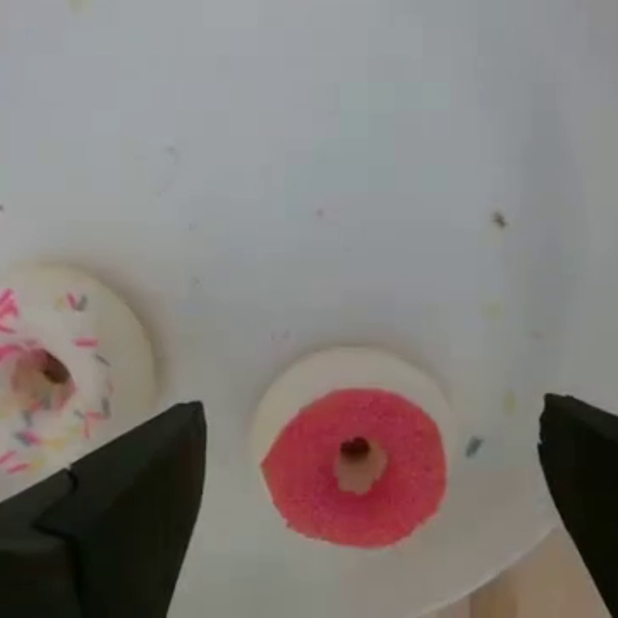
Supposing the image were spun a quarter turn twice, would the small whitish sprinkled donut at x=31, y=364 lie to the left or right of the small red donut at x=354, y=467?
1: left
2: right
2
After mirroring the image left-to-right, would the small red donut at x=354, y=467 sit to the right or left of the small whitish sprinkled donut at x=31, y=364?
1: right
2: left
2
